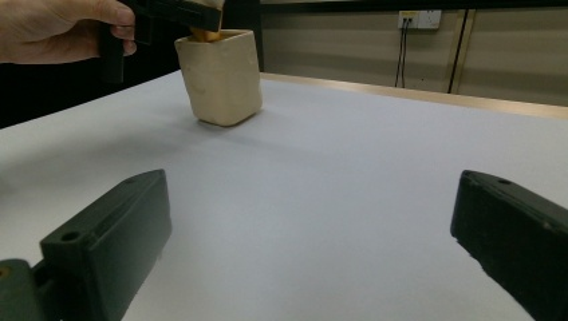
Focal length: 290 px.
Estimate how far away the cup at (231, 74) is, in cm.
37.8
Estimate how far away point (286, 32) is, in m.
1.62
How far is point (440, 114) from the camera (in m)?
0.36
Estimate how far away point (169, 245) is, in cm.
21.7
